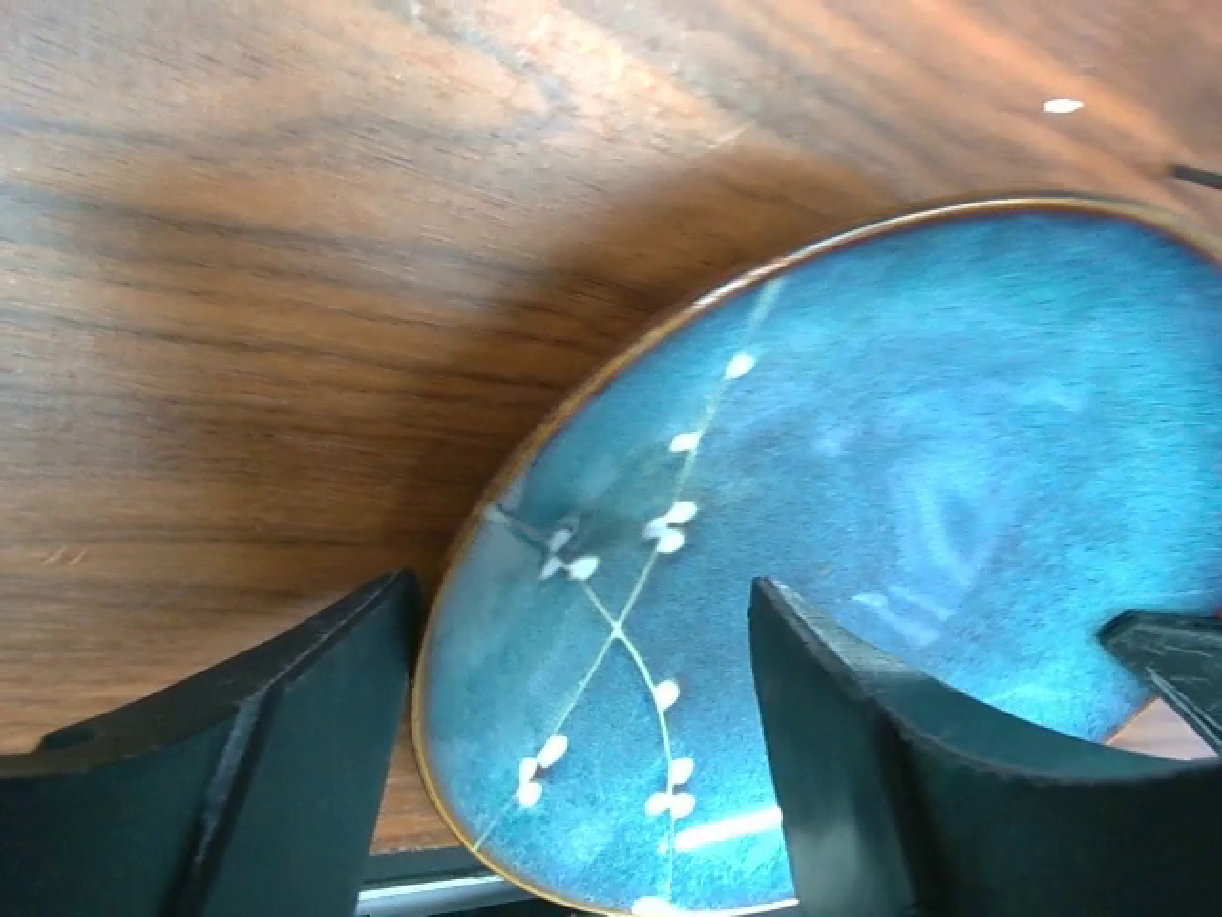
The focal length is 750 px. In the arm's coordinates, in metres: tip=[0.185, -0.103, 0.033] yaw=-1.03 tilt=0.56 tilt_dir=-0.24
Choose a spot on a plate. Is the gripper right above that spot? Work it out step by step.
Plate: at (917, 478)
Where the gripper would land: (570, 569)
Error right in the picture ≈ 0.090 m
Error up in the picture ≈ 0.004 m
Picture right, in the arm's axes = (cos(yaw), sin(yaw)) = (cos(-1.03), sin(-1.03)) = (0.515, -0.857)
Picture up, in the arm's axes = (-sin(yaw), cos(yaw)) = (0.857, 0.515)
Move = error right * picture right + error up * picture up = 0.090 * (0.515, -0.857) + 0.004 * (0.857, 0.515) = (0.050, -0.075) m
Target = tip + move = (0.185, -0.103) + (0.050, -0.075) = (0.235, -0.178) m
Distance to move = sqrt(0.050^2 + (-0.075)^2) = 0.090 m
Lined up (within 0.02 m)? 0.090 >= 0.02, so no
